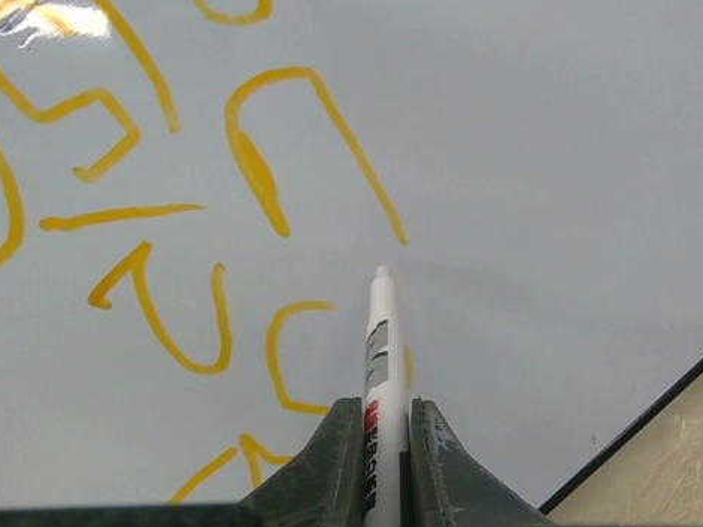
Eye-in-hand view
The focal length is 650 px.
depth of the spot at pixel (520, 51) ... 194 millimetres
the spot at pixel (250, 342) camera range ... 207 millimetres
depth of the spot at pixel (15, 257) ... 187 millimetres
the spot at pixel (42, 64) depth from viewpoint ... 176 millimetres
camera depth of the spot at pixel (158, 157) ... 187 millimetres
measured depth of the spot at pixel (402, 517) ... 77 millimetres
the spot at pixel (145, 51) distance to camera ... 179 millimetres
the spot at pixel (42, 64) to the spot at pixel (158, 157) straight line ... 36 millimetres
